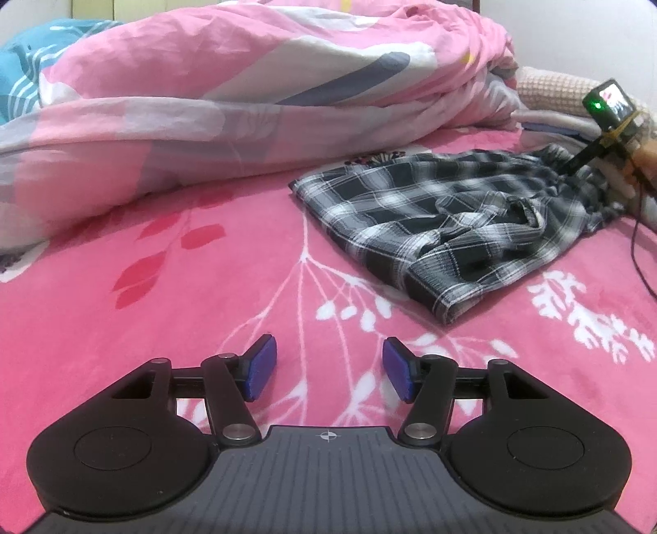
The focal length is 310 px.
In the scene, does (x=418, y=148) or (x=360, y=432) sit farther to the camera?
(x=418, y=148)

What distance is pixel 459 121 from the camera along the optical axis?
1.916 ft

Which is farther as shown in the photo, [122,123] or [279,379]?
[122,123]

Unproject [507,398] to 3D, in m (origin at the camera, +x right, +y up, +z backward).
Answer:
(0.047, -0.034, -0.067)

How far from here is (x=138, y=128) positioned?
256 mm

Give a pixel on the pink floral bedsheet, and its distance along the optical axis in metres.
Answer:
(164, 296), 0.212 metres

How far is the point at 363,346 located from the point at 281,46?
0.304m

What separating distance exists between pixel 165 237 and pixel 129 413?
0.264 meters

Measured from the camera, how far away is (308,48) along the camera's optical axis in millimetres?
274

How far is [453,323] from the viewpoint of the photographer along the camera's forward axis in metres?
0.182

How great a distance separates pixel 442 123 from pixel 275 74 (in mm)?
342

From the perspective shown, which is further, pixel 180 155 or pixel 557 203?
pixel 180 155

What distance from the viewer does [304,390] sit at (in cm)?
15.2

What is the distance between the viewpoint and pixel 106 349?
167 mm

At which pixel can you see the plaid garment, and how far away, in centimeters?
[444,218], 25.1 centimeters

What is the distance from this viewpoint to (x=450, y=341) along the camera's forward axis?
17.1 cm

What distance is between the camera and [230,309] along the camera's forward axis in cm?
20.1

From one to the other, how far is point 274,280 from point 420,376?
0.150 meters

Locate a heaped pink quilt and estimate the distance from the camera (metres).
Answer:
(205,103), 0.276 metres

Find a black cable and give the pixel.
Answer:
[633,247]

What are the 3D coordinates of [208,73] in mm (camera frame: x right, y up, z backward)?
(-127, 208, -258)
